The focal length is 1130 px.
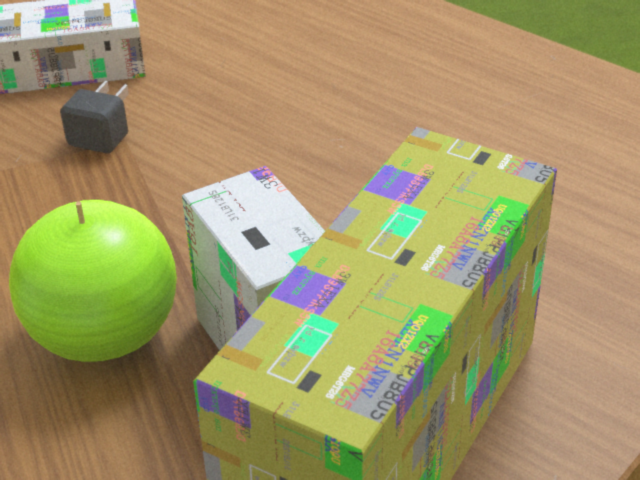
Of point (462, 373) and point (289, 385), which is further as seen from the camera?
point (462, 373)

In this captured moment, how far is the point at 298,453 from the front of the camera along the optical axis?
358mm

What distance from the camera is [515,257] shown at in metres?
0.432

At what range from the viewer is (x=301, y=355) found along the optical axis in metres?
0.371

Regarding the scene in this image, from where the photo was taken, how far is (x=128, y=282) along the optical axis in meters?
0.470

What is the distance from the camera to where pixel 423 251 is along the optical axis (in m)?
0.410

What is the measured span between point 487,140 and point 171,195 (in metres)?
0.179

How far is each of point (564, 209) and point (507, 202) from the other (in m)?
0.164

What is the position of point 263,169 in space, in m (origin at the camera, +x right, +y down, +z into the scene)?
(-0.025, -0.031, 0.491)

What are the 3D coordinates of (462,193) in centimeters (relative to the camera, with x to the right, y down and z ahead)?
(5.5, -1.8, 43.5)

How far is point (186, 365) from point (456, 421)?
0.135 metres

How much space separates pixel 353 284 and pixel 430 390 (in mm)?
46

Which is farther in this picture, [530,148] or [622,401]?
[530,148]

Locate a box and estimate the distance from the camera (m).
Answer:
(388, 325), 0.381 m

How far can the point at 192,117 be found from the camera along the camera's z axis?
65.7 cm

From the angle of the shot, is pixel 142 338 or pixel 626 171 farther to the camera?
pixel 626 171

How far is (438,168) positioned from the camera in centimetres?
44.8

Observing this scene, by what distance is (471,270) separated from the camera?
0.401m
